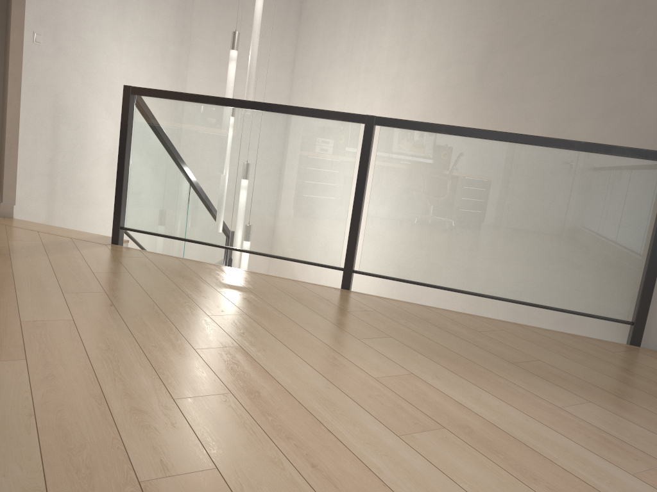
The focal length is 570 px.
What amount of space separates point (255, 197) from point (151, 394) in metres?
1.88

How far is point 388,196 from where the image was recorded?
10.5 ft

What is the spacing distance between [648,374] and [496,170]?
1.22 meters

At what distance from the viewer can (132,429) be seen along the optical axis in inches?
57.5

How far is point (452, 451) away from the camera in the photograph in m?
1.58

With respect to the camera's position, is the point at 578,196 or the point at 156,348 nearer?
the point at 156,348

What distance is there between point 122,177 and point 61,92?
124 centimetres

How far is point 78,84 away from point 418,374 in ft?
12.1

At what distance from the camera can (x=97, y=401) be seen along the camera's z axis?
62.1 inches

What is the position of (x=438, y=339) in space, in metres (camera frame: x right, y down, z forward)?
(0.50, 0.43, 2.59)

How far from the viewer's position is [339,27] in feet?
18.9

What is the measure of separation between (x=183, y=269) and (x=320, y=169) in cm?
97

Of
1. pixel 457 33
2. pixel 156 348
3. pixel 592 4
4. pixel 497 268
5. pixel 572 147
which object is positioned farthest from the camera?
pixel 457 33

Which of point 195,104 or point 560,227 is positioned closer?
point 560,227

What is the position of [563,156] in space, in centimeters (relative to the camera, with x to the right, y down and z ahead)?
(122, -46, 295)

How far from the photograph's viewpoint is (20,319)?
2.12 metres

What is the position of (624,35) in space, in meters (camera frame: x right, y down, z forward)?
(1.65, -1.18, 3.17)

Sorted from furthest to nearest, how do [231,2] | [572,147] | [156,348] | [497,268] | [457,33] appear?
1. [231,2]
2. [457,33]
3. [497,268]
4. [572,147]
5. [156,348]

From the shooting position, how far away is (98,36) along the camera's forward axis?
4.57 m

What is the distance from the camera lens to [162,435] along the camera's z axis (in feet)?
4.76

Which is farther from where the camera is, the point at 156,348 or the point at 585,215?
the point at 585,215

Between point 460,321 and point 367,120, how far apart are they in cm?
121

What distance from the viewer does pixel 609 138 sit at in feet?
10.6
